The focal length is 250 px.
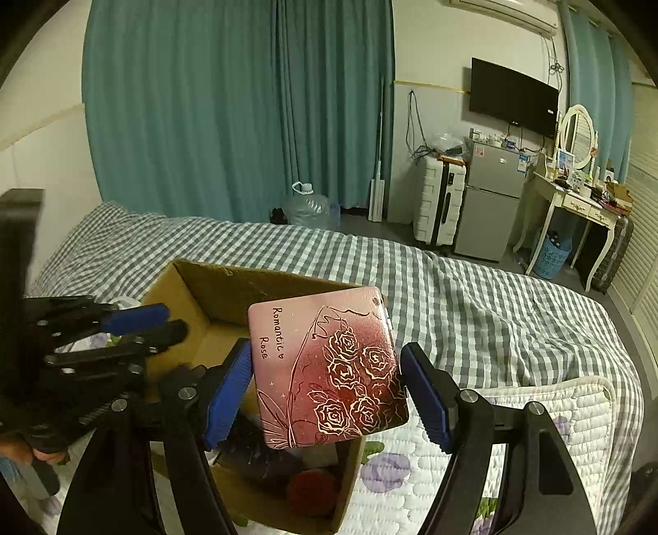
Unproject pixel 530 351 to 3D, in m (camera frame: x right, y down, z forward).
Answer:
(0.243, 0.090, 0.224)

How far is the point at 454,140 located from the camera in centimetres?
128.5

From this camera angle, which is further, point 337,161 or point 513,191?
point 337,161

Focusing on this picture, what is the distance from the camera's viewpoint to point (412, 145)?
1.667 metres

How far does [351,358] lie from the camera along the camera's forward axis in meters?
0.108

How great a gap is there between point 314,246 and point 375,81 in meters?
1.834

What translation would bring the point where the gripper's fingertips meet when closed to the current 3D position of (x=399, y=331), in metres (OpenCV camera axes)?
(0.084, 0.030, 0.165)

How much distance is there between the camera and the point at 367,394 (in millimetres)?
101

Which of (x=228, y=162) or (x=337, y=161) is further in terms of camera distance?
(x=337, y=161)

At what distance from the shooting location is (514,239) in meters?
1.660

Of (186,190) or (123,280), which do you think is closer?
(123,280)

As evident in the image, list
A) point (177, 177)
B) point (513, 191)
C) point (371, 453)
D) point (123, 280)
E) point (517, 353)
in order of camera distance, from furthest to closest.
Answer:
point (513, 191), point (177, 177), point (123, 280), point (517, 353), point (371, 453)

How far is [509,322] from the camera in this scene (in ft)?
0.851

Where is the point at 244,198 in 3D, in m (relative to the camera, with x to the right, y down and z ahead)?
(-0.593, -0.548, 1.662)

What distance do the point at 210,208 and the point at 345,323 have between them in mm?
1498

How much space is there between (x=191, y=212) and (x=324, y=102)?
1.350m

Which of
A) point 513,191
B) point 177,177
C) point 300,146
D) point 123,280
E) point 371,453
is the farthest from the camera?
point 300,146

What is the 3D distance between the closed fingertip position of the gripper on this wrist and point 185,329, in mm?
114

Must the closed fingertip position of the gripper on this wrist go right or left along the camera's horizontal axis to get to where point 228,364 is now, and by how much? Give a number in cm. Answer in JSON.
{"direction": "left", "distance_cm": 4.1}

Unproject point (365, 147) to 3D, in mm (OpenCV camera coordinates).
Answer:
(298, -1035, 1848)

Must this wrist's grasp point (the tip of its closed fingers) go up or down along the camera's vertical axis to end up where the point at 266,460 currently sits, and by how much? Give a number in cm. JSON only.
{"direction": "down", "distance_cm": 11.5}

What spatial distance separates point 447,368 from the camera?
0.249 meters

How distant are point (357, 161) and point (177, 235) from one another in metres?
1.785

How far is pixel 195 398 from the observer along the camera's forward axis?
0.229 ft

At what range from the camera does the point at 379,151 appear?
6.003 ft

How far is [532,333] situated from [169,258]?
23.95 inches

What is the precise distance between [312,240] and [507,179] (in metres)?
1.515
